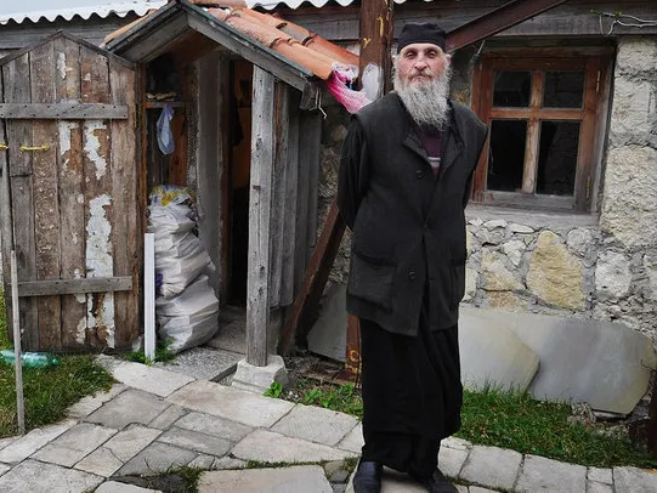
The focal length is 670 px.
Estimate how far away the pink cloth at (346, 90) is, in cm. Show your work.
Endpoints: (335, 65), (357, 111)
True span: about 34.1 cm
Span in the image = sqrt((357 - 335)^2 + (111 - 65)^2) = 51 px
Distance from the camera = focal length * true span / span in the image = 670 * 34.1 / 51 = 448.0 cm
